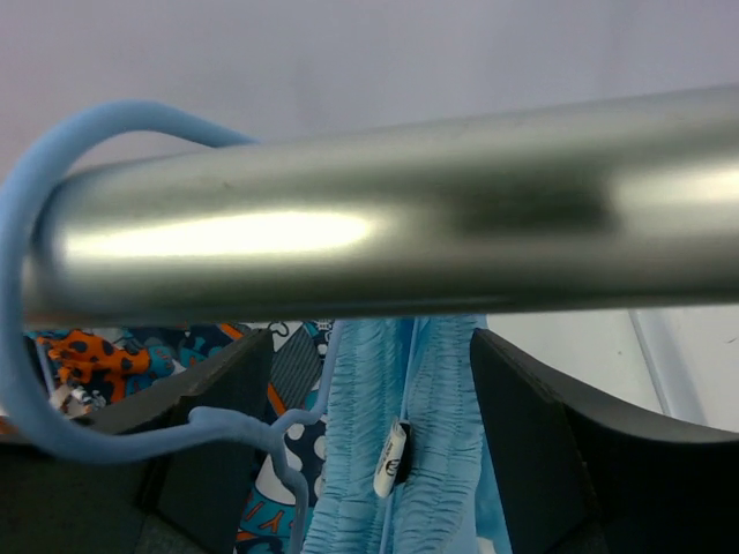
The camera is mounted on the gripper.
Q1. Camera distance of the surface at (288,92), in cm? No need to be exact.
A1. I'd say 43 cm.

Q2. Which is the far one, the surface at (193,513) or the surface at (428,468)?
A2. The more distant is the surface at (428,468).

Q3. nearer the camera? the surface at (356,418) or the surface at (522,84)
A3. Pretty sure it's the surface at (356,418).

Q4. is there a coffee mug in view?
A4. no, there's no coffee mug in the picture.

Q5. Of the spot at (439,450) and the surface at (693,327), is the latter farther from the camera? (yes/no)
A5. yes

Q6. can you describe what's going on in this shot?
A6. a thick silver tube runs across the view close to the camera, with a light blue cord looped around its end. below it, two dark gripper fingers sit on either side of some gathered light blue fabric, with a colorful patterned cloth on the left. the background is a plain pale surface.

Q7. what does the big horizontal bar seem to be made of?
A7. shiny metal, maybe steel

